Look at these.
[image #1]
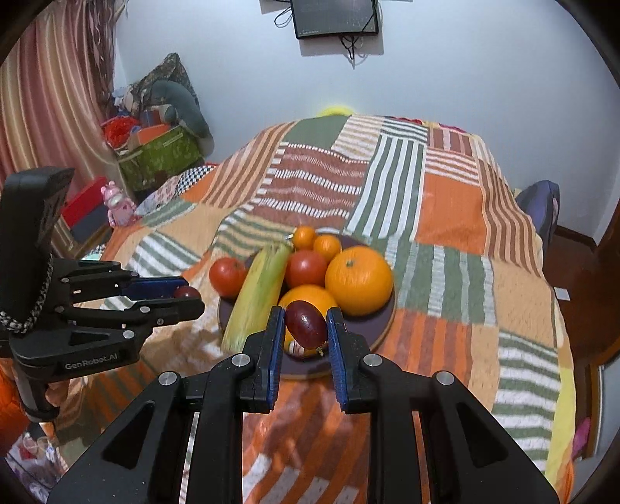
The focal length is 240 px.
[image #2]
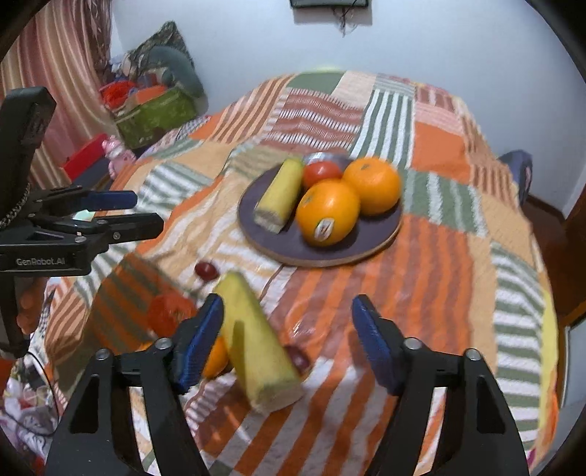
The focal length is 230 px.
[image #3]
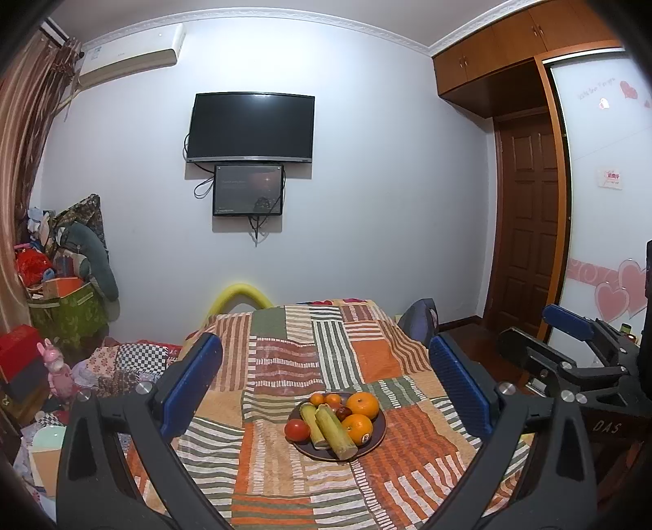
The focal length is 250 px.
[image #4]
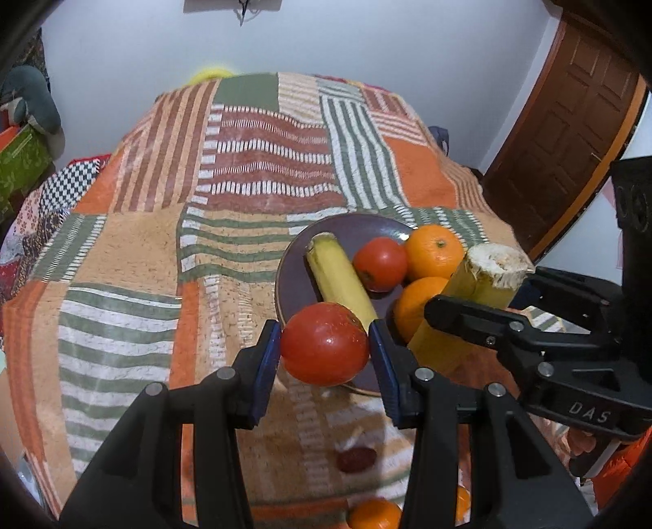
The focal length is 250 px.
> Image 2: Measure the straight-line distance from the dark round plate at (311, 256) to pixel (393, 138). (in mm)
307
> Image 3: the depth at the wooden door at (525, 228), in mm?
1601
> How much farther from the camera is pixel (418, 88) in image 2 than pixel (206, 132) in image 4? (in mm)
132
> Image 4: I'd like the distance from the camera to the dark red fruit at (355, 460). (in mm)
126
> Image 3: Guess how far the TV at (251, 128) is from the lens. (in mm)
1225
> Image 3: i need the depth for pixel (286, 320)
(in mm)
782
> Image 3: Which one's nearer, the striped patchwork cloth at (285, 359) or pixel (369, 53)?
striped patchwork cloth at (285, 359)
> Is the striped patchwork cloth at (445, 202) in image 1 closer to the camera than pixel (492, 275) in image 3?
Yes.
